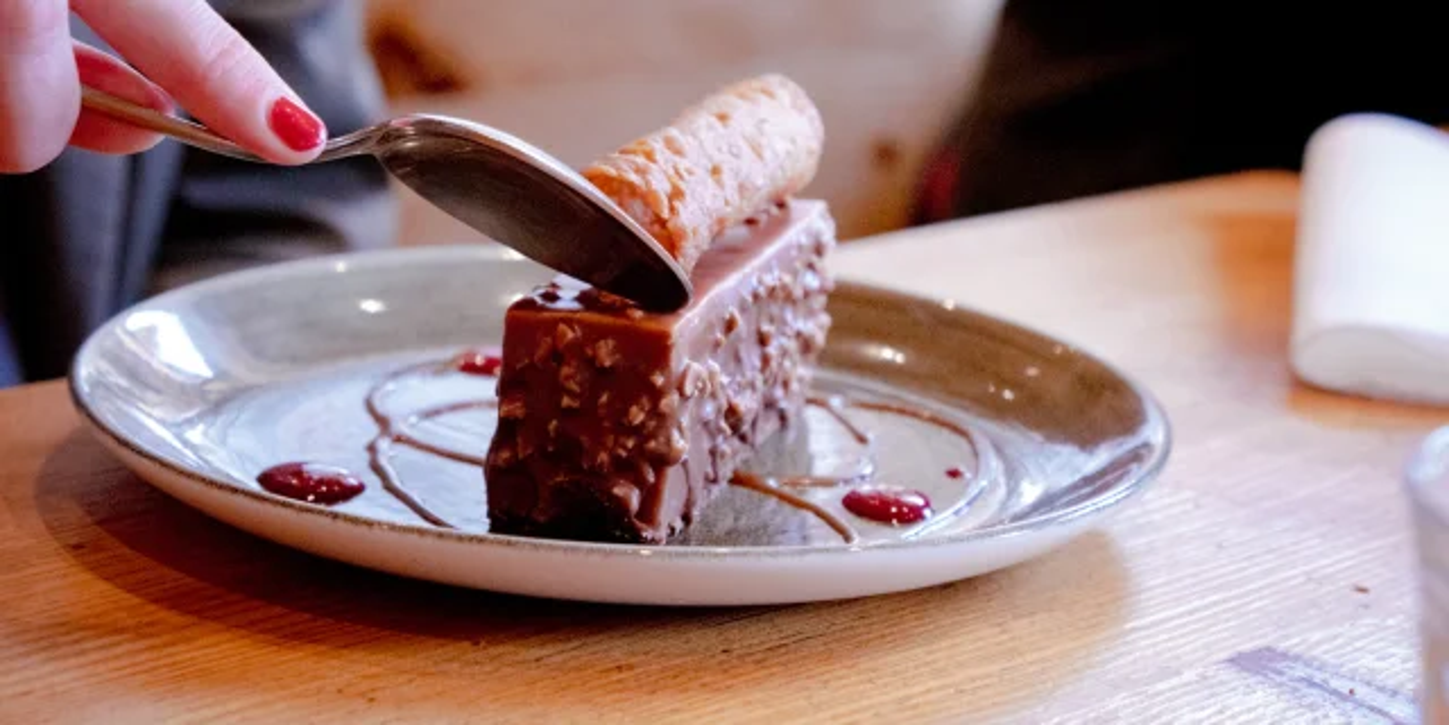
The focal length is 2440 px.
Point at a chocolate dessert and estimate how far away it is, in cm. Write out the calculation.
Pixel: (684, 368)
Opposite edges: (553, 535), (807, 100)
Size in pixels = √((807 − 553)² + (535 − 100)²) = 504 px
Real size ≈ 10.1 cm
Depth = focal length × real size ÷ size in pixels = 2440 × 10.1 ÷ 504 = 48.9 cm
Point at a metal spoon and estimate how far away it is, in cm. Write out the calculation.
Pixel: (485, 193)
Opposite edges: (82, 89), (684, 275)
Size in pixels = √((684 − 82)² + (275 − 89)²) = 630 px
Real size ≈ 12.1 cm
Depth = focal length × real size ÷ size in pixels = 2440 × 12.1 ÷ 630 = 46.9 cm
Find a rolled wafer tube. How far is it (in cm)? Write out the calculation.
Pixel: (716, 164)
Opposite edges: (623, 209), (818, 112)
Size in pixels = √((818 − 623)² + (209 − 112)²) = 218 px
Real size ≈ 4.7 cm
Depth = focal length × real size ÷ size in pixels = 2440 × 4.7 ÷ 218 = 52.6 cm
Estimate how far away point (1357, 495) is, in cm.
53.6
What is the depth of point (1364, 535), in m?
0.511
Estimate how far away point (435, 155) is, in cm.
46.7
